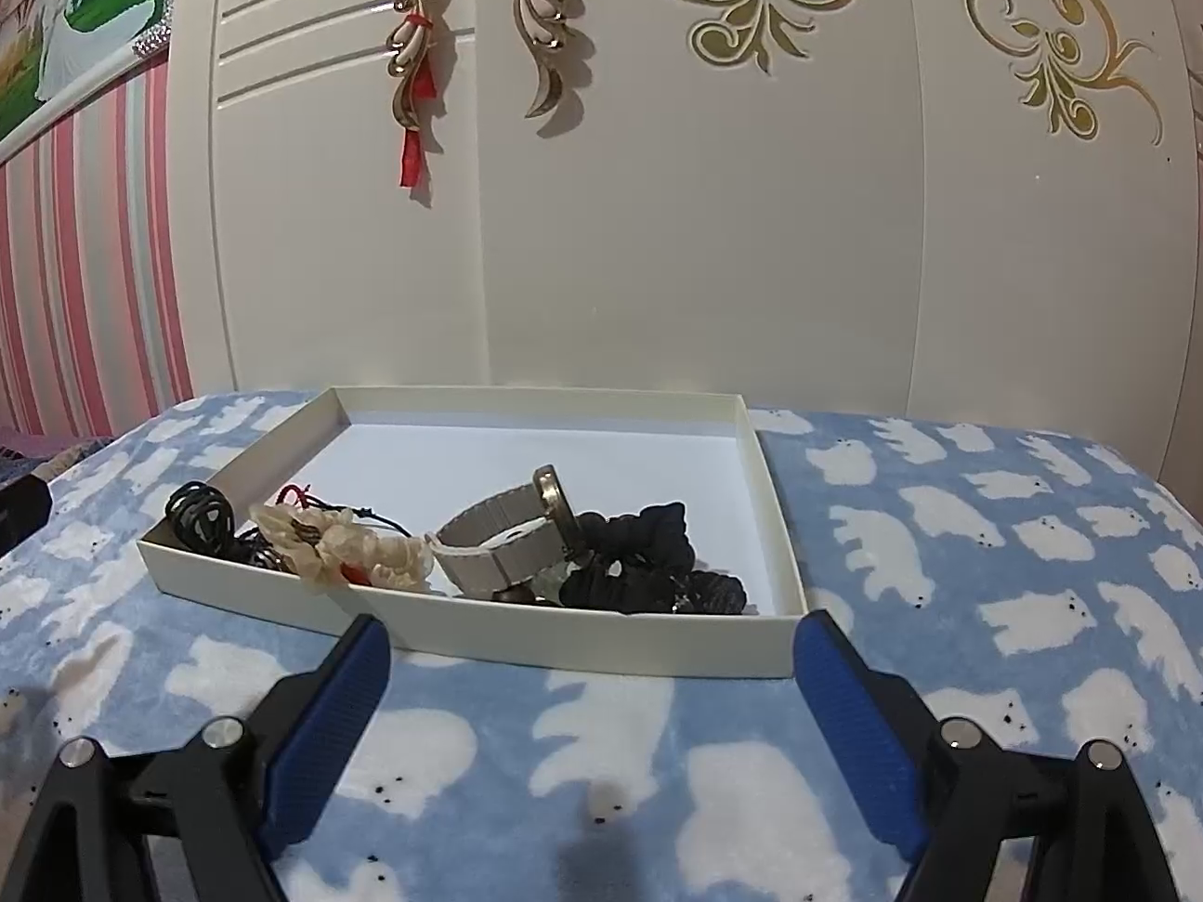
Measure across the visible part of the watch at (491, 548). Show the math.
True span: about 6.0 cm
Opposite edges: (446, 574), (569, 505)
Apparent span = sqrt((569 - 446)^2 + (574 - 505)^2) = 141 px
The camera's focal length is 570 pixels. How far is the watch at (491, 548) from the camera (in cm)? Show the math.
Distance = focal length * true span / apparent span = 570 * 6.0 / 141 = 24.3 cm
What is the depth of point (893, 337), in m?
0.47
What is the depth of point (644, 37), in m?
0.38
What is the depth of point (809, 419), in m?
0.46
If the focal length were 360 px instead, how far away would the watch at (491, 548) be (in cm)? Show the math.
Distance = focal length * true span / apparent span = 360 * 6.0 / 141 = 15.3 cm
